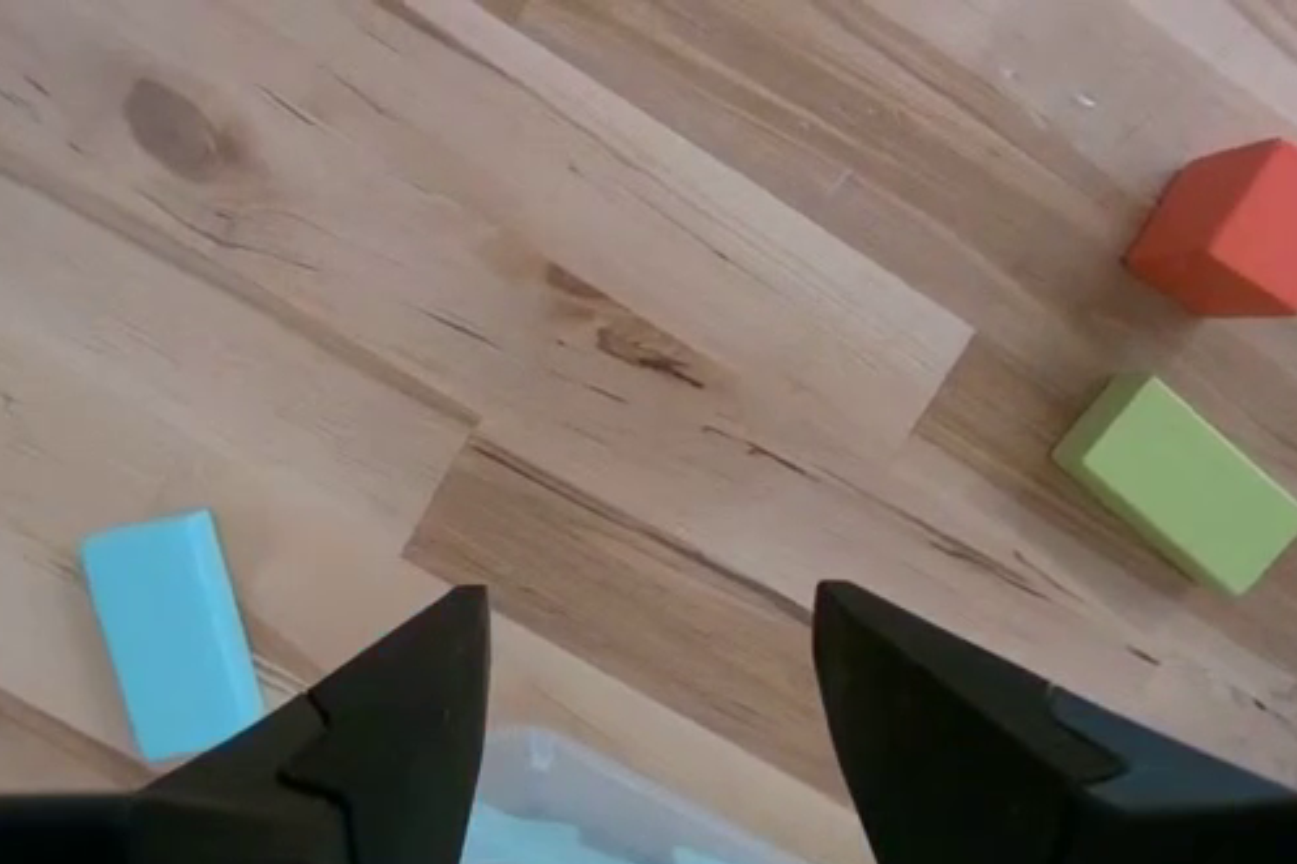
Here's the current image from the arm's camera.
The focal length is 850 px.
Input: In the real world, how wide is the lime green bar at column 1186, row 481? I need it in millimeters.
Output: About 32 millimeters.
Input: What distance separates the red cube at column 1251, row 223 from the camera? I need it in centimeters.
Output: About 19.5 centimeters.
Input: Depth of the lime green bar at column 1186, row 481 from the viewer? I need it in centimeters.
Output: About 21.9 centimeters.
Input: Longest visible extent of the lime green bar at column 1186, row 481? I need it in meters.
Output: About 0.064 meters.
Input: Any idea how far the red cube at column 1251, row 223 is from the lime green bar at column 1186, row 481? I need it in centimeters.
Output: About 6.5 centimeters.
